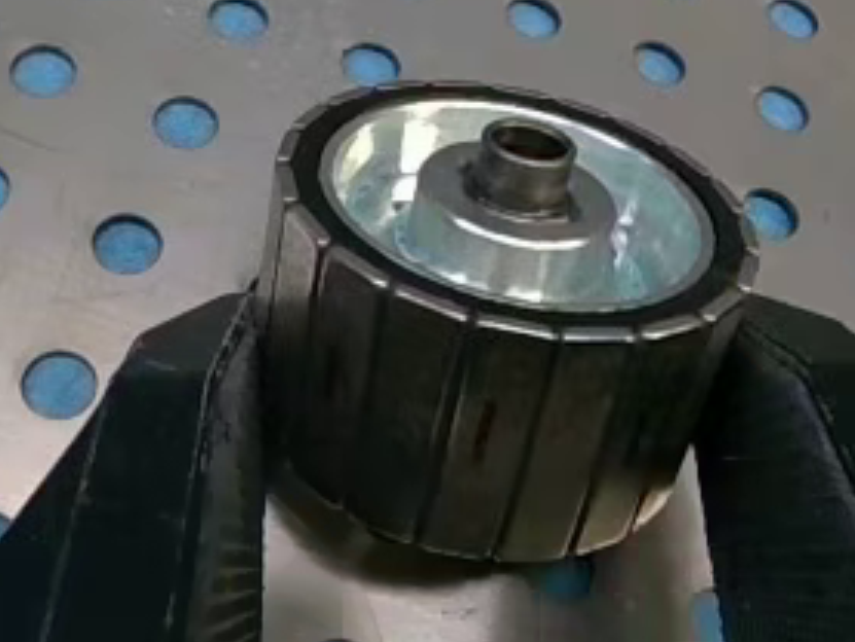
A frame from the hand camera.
would the metal roller be more than 0.59 inches across yes
Where along the depth axis is the metal roller, counting from the camera? Report lengths in inches. Round it. Just the number. 3
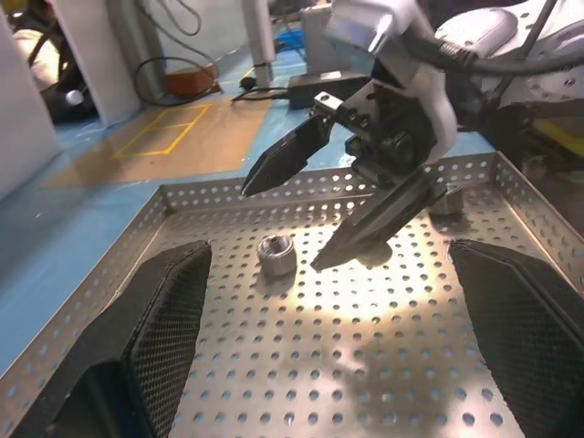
Where along the depth axis is the metal roller, counting from the camera? Report lengths in inches. Round it. Just the number. 12
